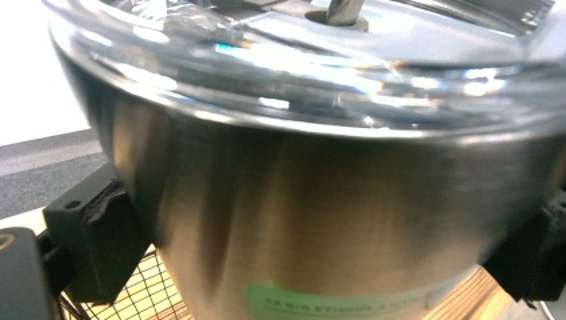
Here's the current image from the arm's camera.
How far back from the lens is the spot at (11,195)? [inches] 49.1 inches.
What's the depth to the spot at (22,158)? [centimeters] 145.3 centimeters.
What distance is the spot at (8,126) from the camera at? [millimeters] 1394 millimeters.
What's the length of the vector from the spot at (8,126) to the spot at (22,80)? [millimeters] 247 millimeters.
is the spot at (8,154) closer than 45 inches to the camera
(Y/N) N.
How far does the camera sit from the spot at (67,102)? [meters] 1.477 meters.
